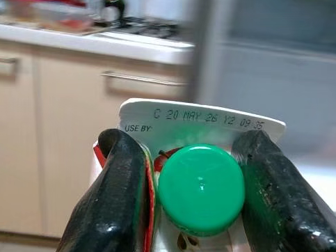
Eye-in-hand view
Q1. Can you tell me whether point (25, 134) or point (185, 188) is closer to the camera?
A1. Point (185, 188)

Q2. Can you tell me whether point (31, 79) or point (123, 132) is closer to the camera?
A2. Point (123, 132)

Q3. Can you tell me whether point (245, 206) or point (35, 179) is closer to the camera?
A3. Point (245, 206)

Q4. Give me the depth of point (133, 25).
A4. 91.8 cm

